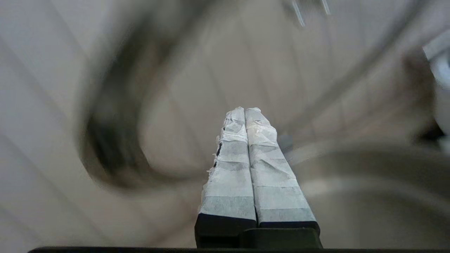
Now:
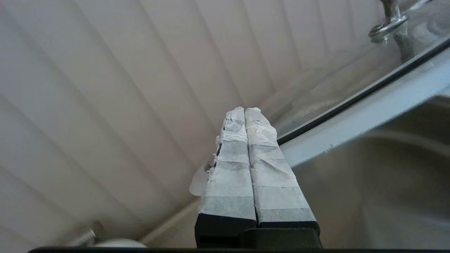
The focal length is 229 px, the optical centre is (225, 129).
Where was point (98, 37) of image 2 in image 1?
[83, 55]
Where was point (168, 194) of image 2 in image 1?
[150, 222]
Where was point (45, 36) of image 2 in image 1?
[26, 51]
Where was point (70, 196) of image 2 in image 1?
[42, 217]
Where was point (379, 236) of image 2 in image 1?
out of view
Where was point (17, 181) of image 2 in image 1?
out of view
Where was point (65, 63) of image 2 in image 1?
[45, 80]
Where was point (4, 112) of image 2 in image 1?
out of view
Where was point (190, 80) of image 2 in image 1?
[181, 105]
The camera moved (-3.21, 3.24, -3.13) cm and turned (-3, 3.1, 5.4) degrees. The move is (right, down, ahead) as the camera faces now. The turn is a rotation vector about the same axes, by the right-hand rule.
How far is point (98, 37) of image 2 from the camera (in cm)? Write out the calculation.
In image 1: (83, 55)
Lens distortion: small
Without the rotation = (83, 55) rotated by (3, -3.1, -5.4) degrees = (55, 54)
Disparity in x = 55 - 98 = -43 px
Pixels from centre = 55 - 225 = -170 px
Depth = (focal length · move right - pixels from centre · move ahead) / disparity = (229 · (-3.21) - (-170) · (-3.13)) / (-43) = (-735.09 - 532.1) / (-43) = -1267.19 / (-43) = 29.5 cm
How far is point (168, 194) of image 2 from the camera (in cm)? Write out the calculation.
In image 1: (150, 222)
Lens distortion: small
Without the rotation = (150, 222) rotated by (3, -3.1, -5.4) degrees = (146, 217)
Disparity in y = 217 - 194 = 23 px
Pixels from centre = 217 - 129 = 88 px
Depth = (focal length · move down - pixels from centre · move ahead) / disparity = (229 · 3.24 - 88 · (-3.13)) / 23 = (741.96 - (-275.44)) / 23 = 1017.4 / 23 = 44.2 cm
